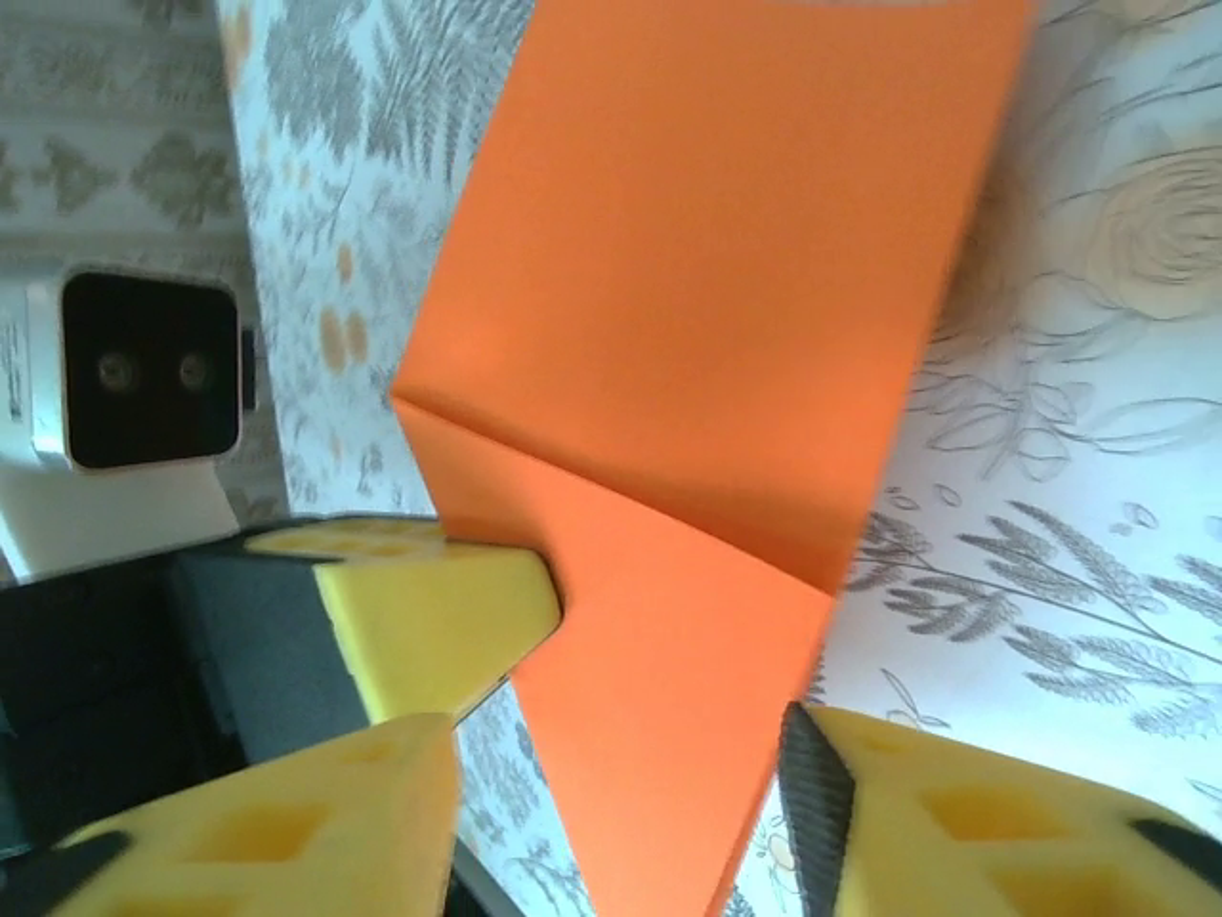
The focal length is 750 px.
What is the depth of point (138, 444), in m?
0.158
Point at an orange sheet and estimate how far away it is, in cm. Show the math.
Pixel: (690, 277)
Endpoints: (418, 320), (875, 479)
Size in pixels = sqrt((875 - 418)^2 + (479 - 320)^2) = 484 px
Physical size ≈ 8.8 cm
Depth = focal length * physical size / size in pixels = 750 * 8.8 / 484 = 13.6 cm
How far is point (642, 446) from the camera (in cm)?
12.8
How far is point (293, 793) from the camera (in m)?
0.069
